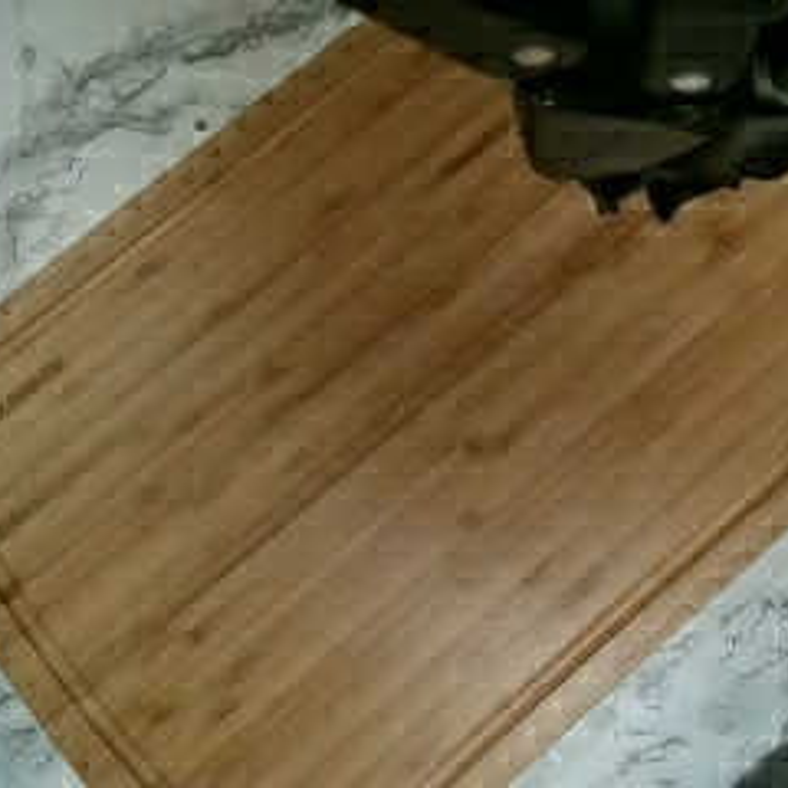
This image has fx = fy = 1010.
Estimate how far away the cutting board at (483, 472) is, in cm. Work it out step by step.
Physical size ~ 29.3 cm
Edge pixels: (216, 136), (635, 663)
Size in pixels = sqrt((635 - 216)**2 + (663 - 136)**2) = 673 px
Distance from the camera = focal length * physical size / size in pixels = 1010 * 29.3 / 673 = 44.0 cm
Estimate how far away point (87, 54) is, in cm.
49.0
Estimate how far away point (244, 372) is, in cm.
43.5
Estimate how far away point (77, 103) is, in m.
0.484
